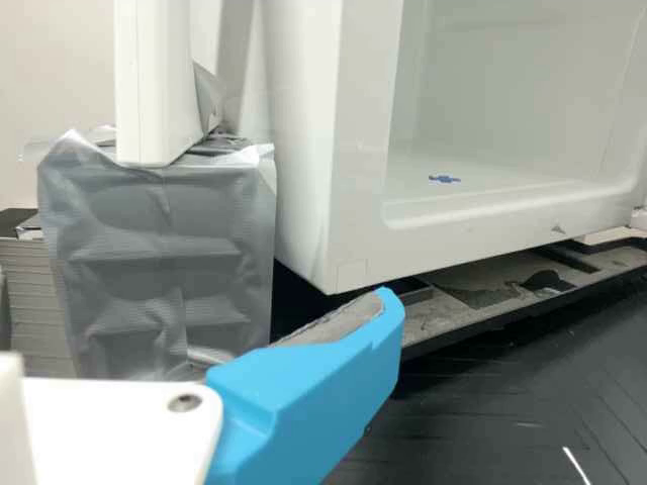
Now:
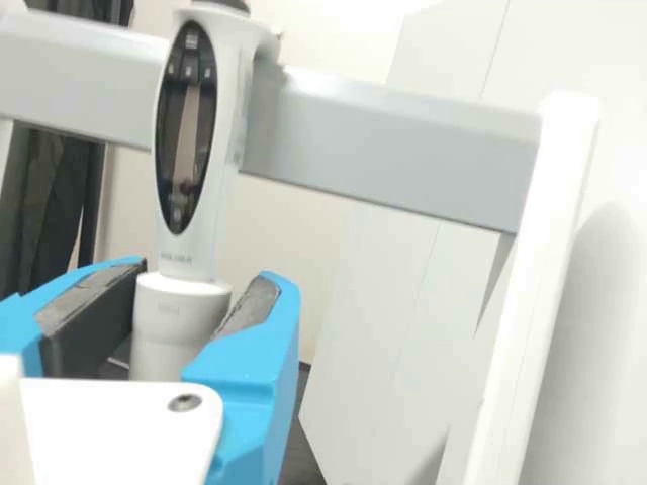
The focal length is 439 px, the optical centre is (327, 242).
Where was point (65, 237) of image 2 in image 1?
out of view
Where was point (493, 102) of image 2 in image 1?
out of view
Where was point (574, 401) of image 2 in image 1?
out of view
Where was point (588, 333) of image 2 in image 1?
out of view
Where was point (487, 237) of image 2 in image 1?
out of view
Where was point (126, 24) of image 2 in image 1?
out of view
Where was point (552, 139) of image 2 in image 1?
out of view
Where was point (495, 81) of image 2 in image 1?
out of view
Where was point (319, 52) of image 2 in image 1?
out of view
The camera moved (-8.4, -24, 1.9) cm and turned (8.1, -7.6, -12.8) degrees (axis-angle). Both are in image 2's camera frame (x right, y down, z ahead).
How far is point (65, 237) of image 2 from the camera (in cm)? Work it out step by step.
Same point in image 1: out of view, so can't triangulate
Depth by eye ~ 110.8 cm
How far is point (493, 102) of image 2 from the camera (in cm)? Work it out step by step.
Same point in image 1: out of view, so can't triangulate
Depth by eye ~ 28.3 cm
